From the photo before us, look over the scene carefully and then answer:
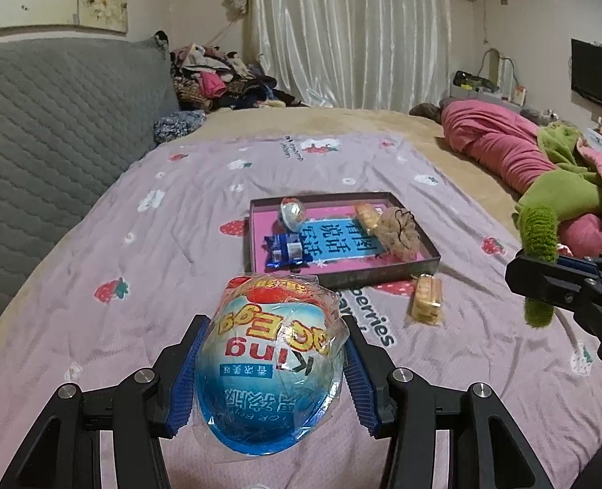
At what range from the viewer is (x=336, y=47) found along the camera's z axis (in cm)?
216.0

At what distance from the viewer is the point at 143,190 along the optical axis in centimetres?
64.3

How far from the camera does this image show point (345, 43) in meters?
2.167

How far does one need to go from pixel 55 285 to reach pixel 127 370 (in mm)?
254

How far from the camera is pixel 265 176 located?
2.266 feet

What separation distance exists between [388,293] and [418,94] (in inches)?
121.48

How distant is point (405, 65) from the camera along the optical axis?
2.400 meters

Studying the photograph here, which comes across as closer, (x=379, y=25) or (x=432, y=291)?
(x=432, y=291)

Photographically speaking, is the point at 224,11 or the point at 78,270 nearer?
the point at 78,270

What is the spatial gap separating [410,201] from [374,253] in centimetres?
22.5

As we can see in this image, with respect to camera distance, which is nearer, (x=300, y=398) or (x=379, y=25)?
(x=300, y=398)

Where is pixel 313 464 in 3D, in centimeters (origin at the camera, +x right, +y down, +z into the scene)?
(1.7, 20.6, 20.2)

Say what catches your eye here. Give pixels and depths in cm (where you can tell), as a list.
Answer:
- pink quilt (507, 151)
- beige scrunchie (398, 232): 43.7 cm
- shallow box tray (425, 251): 46.3 cm
- ring (537, 238)
- blue packet (287, 251): 43.7 cm
- smaller egg (291, 212): 49.6 cm

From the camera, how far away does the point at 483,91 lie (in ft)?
7.390

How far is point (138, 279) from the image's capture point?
39.3cm

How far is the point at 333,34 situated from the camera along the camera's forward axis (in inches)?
82.06

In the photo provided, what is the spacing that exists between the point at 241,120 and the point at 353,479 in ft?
4.907

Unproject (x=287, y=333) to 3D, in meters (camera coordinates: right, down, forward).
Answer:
(-0.004, 0.027, 0.080)
